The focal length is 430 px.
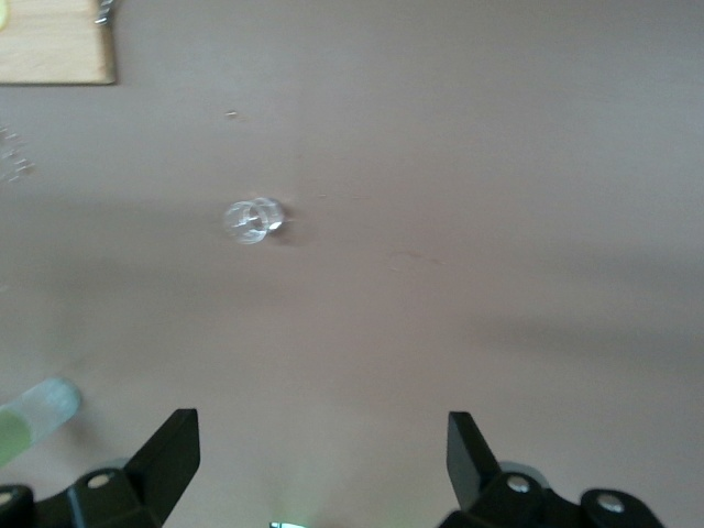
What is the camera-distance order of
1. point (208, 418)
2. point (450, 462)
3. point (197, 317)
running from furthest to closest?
1. point (208, 418)
2. point (197, 317)
3. point (450, 462)

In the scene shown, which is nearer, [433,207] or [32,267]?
[433,207]

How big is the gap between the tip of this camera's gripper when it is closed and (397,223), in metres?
0.365

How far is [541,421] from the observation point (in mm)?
543

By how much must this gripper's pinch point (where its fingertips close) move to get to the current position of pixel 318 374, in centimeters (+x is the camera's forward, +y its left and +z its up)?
(41.8, 3.9, -8.9)

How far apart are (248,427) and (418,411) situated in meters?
0.253

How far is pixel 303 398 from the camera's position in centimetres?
59.7

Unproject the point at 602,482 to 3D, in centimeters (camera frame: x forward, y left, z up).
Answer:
(55.1, -32.3, -28.3)

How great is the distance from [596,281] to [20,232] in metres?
0.771

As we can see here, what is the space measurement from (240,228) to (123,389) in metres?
0.335

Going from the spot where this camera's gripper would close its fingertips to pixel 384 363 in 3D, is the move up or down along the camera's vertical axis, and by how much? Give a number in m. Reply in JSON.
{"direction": "down", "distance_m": 0.069}

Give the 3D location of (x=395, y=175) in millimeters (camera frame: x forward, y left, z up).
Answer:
(492, -47, 104)

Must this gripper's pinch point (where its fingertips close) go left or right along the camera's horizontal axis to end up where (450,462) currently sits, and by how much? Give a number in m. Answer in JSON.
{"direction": "right", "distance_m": 0.043}

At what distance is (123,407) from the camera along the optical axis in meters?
0.660

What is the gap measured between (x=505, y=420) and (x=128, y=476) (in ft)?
1.741

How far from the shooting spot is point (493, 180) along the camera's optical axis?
47.5 cm

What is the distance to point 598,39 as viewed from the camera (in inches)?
16.58

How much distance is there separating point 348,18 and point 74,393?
0.672m

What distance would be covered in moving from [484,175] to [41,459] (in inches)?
33.22

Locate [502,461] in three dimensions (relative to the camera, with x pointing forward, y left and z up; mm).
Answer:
(569, -198, -263)

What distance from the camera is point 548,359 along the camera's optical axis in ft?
1.702

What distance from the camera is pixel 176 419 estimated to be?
0.135 metres

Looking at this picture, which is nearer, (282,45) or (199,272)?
(282,45)

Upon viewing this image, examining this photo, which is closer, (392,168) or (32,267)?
(392,168)

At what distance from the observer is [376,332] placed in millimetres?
549

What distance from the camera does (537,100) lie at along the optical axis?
0.445 meters

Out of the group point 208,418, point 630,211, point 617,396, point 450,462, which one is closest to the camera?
point 450,462
